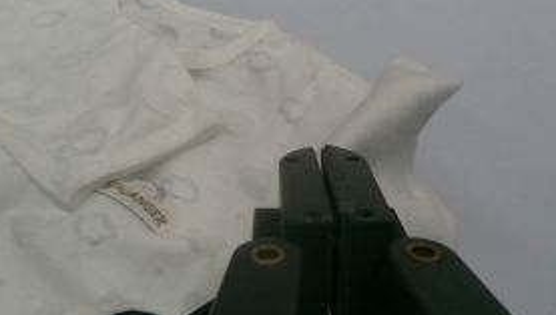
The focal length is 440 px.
Prompt: Could you estimate how far the spot at (223, 89) is from the camera? Tell me briefly.
Response: Maybe 22 centimetres.

Prompt: How far is the spot at (19, 29) from where the picture was taken? Answer in a sentence.
Response: I'd estimate 25 centimetres.

Prompt: Measure how far the spot at (284, 59) and the spot at (422, 291) are from each other. Answer in a sentence.
Response: I'd say 18 centimetres.

Prompt: How far does the spot at (284, 59) lie from the point of view of this shot? Tell me briefly.
Response: About 23 centimetres from the camera.

Prompt: Straight-line distance, the spot at (141, 305) to the spot at (320, 33)? Tell me briefly.
Response: Approximately 17 centimetres.

Prompt: Where along the depth axis is the spot at (141, 305), counting from the camera? Answer in a sentence.
Response: It's 16 centimetres away.

Prompt: Quick one: depth of the spot at (320, 33)? Tell me briefly.
Response: Around 25 centimetres.

